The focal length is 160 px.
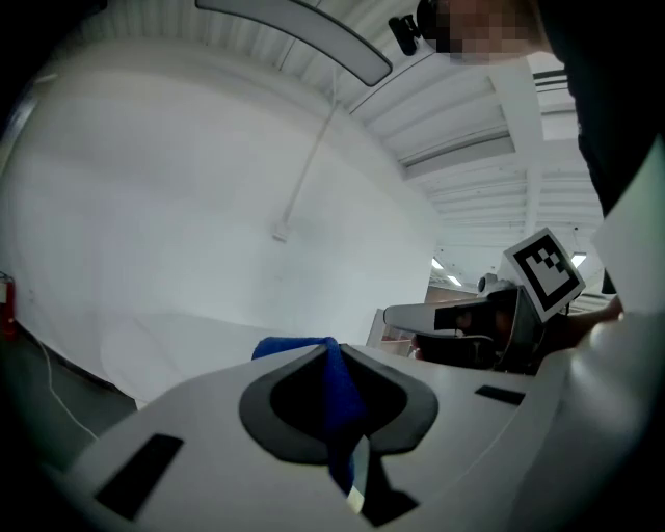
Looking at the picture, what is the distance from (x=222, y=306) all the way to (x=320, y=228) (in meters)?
0.762

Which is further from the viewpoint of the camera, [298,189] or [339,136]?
[339,136]

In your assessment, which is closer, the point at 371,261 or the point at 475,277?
the point at 371,261

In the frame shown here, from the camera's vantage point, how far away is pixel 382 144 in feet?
4.386

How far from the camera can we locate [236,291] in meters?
0.781

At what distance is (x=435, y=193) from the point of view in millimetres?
1764

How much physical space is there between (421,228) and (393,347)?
148.3 cm

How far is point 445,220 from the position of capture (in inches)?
87.87

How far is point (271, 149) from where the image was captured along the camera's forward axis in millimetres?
809

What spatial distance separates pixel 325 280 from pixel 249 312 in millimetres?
530

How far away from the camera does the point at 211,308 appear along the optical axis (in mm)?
708

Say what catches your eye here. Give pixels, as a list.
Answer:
- cloth [335, 395]

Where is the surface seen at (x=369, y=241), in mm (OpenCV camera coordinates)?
(306, -217, 1293)

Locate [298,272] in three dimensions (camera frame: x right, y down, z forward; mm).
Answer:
(-216, 35, 978)

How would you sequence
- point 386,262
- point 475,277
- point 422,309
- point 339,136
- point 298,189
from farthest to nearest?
point 475,277 → point 386,262 → point 339,136 → point 298,189 → point 422,309

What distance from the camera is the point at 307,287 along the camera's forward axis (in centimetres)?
101.4

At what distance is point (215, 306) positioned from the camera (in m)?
0.720

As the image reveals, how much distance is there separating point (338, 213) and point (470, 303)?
3.563ft
